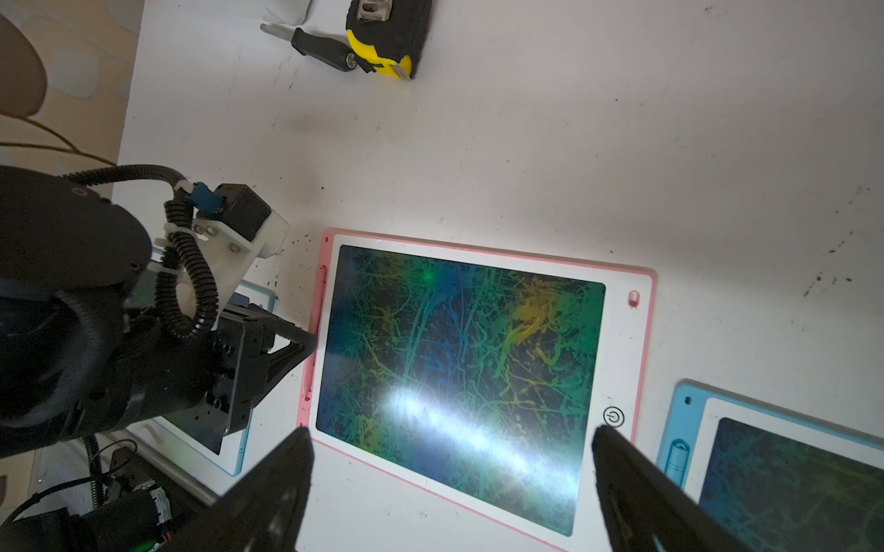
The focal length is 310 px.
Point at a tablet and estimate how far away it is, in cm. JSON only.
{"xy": [480, 353], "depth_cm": 24.4}
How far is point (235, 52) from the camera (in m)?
0.36
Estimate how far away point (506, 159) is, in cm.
24.8
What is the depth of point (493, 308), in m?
0.24
